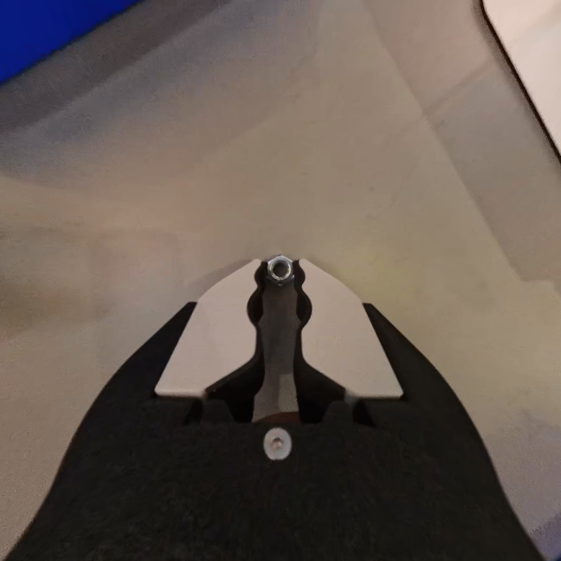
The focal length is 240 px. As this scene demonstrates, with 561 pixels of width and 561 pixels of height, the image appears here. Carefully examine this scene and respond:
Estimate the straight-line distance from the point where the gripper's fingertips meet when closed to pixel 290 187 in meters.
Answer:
0.050

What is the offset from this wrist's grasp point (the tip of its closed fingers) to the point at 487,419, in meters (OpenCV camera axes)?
(0.146, 0.108, 0.022)

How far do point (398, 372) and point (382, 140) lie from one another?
0.483 feet

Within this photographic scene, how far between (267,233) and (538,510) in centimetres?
27.9

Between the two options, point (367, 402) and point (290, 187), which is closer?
point (367, 402)

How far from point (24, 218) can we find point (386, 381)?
20.1 centimetres

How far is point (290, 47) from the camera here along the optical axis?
0.145 m

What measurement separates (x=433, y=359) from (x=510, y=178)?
5.25 inches

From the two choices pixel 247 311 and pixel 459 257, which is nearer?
pixel 247 311

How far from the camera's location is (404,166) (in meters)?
0.154

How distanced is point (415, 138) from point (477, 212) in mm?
65

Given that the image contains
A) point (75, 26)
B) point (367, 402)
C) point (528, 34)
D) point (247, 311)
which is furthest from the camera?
point (528, 34)

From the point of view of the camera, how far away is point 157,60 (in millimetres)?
139

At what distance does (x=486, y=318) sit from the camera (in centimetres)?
16.3

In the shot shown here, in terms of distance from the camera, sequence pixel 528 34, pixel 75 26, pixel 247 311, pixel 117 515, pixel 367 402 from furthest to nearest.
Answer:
pixel 528 34, pixel 75 26, pixel 247 311, pixel 367 402, pixel 117 515

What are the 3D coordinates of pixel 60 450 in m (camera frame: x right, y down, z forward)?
(-0.133, 0.103, 0.142)

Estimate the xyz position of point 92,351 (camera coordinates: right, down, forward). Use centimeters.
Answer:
(-11.4, 4.3, 14.2)

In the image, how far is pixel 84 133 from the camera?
13.7 centimetres

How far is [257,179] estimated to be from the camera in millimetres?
147

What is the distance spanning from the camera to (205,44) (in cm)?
14.1

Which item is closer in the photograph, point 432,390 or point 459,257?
point 432,390

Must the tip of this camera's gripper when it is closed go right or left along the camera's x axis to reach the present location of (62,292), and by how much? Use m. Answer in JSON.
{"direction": "left", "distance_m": 0.129}

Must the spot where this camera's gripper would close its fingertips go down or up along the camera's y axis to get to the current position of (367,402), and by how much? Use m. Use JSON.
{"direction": "down", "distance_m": 0.041}

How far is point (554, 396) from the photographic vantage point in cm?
16.9

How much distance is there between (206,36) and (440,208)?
180 millimetres

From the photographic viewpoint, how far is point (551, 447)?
17.0 cm

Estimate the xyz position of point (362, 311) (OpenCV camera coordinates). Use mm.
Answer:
(31, 12, 90)
